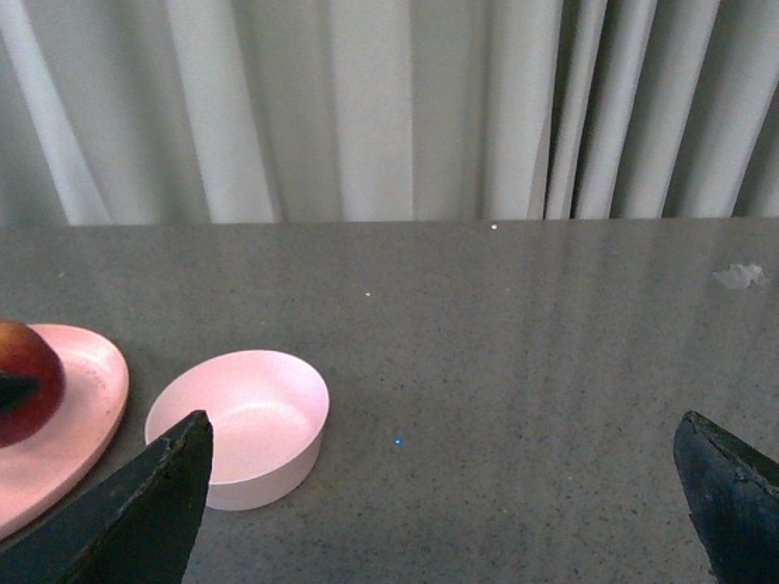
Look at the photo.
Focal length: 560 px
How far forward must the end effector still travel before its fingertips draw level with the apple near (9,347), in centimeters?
22.8 centimeters
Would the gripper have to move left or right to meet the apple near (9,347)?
Left
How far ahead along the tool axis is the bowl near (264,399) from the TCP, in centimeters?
26.2 centimeters
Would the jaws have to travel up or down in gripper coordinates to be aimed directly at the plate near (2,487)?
Down
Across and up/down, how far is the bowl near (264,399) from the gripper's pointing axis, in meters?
0.112 meters to the left, 0.214 meters down
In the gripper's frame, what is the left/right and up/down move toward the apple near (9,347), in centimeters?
26.8 centimeters to the left, 14.2 centimeters down
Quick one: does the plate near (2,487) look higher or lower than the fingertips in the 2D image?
Lower
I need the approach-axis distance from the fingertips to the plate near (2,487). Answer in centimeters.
18.1 centimeters
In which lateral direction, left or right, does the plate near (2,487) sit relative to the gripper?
Left
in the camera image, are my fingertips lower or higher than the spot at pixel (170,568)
Higher
